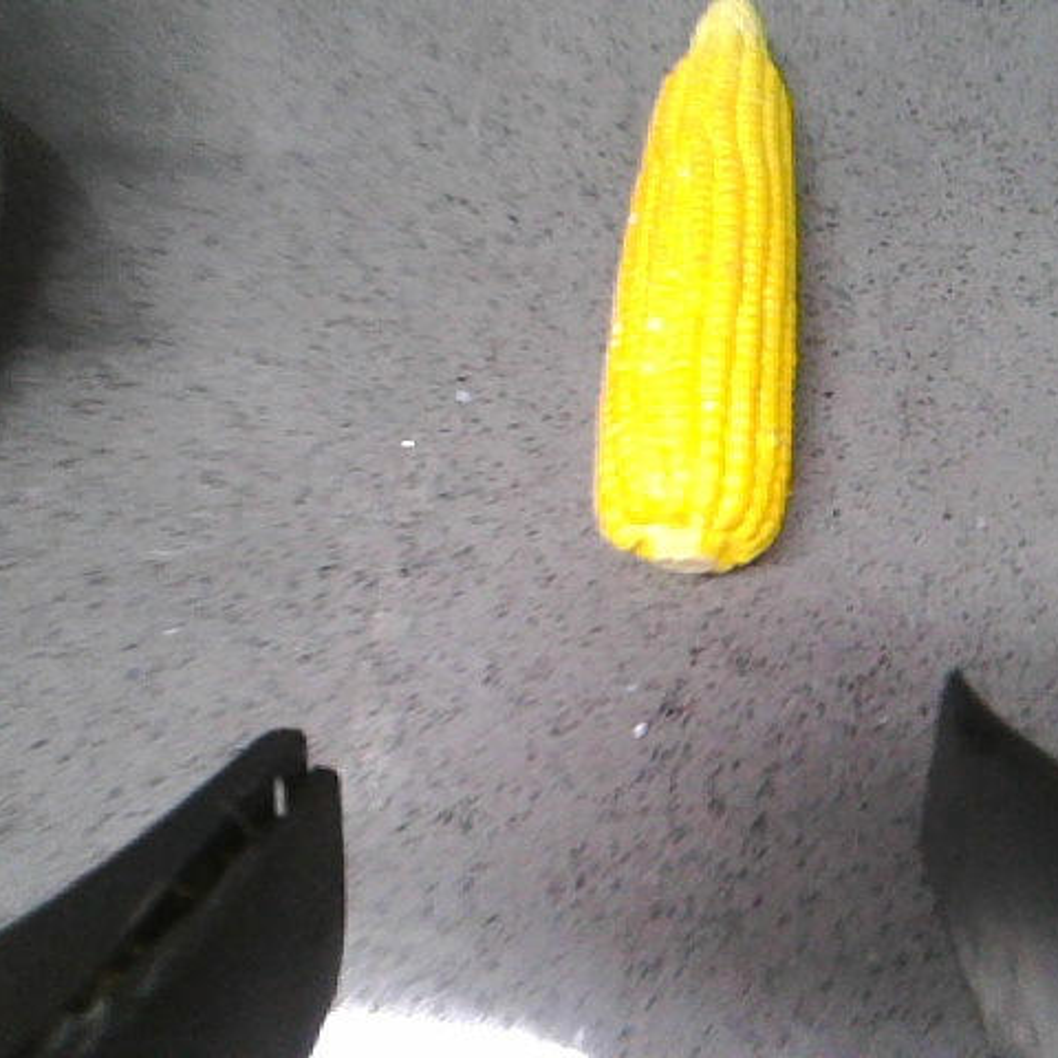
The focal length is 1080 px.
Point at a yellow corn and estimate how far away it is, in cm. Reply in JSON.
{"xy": [697, 375], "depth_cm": 27.7}
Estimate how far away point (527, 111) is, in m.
0.364
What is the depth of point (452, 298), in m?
0.338
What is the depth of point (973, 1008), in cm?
26.4
